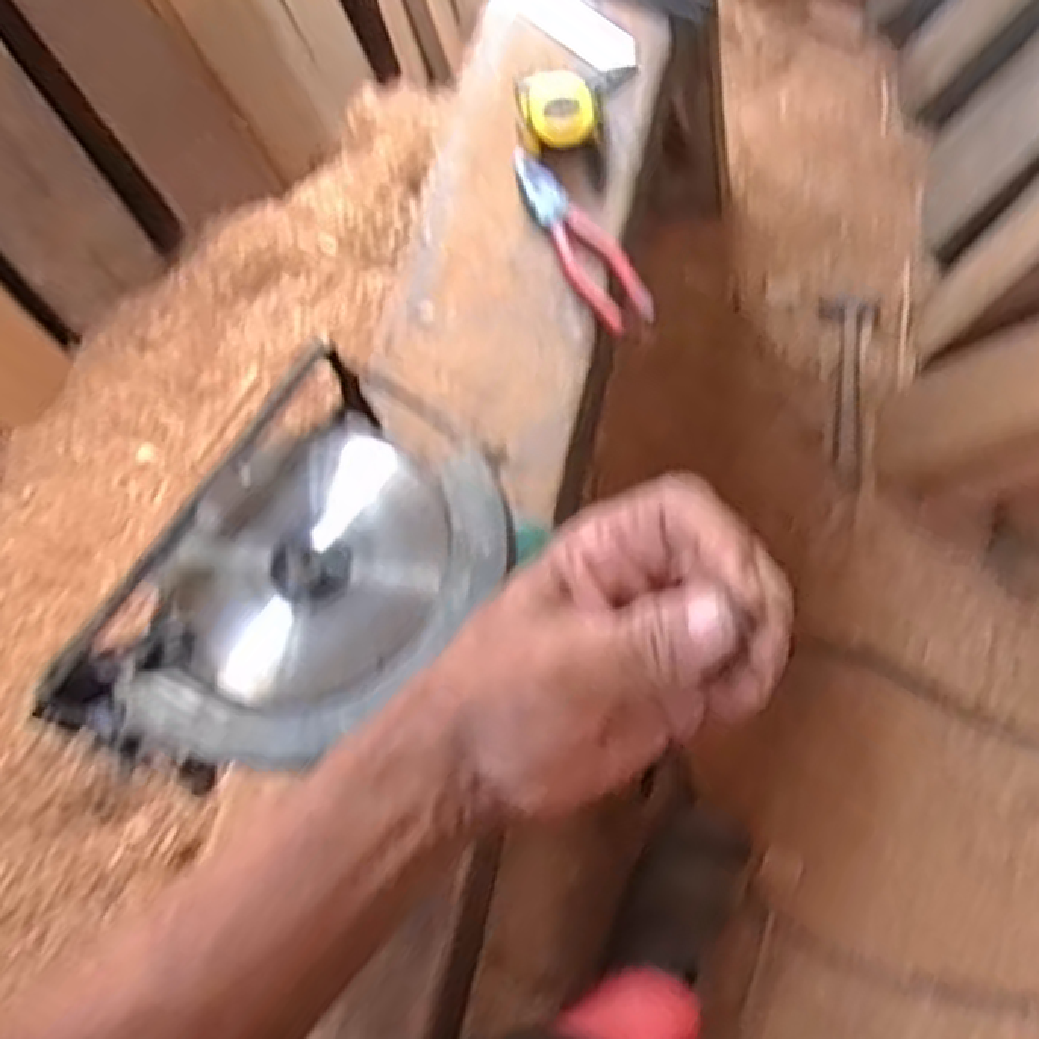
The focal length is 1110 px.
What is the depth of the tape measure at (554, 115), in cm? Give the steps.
Opposite edges: (518, 110), (600, 110)
Physical size across the view ≈ 7.4 cm
Apparent size = 600 − 518 = 82 px
Distance from the camera = focal length × physical size / apparent size = 1110 × 7.4 / 82 = 100.2 cm
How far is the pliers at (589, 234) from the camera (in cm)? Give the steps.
Opposite edges: (516, 148), (626, 328)
Physical size across the view ≈ 18.2 cm
Apparent size = √((626 − 516)² + (328 − 148)²) = 211 px
Distance from the camera = focal length × physical size / apparent size = 1110 × 18.2 / 211 = 95.7 cm
